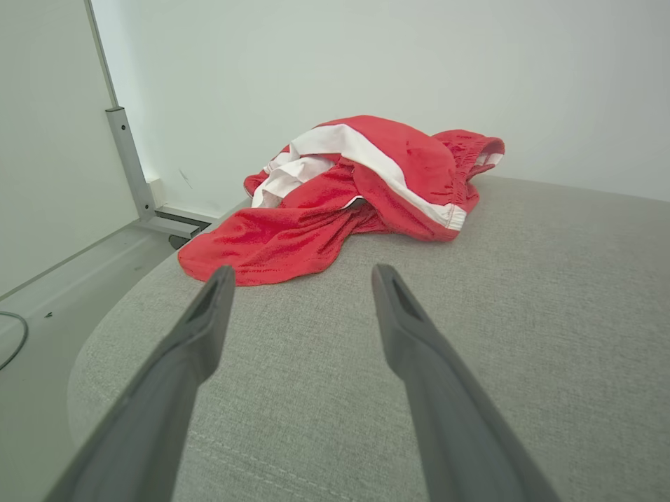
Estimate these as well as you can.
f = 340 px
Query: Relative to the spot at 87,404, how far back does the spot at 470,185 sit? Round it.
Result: approx. 0.23 m
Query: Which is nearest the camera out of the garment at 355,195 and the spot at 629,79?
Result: the garment at 355,195
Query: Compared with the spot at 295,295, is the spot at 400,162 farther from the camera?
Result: yes
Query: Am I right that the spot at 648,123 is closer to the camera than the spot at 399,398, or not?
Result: no
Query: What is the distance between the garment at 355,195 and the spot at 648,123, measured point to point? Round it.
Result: approx. 0.57 m
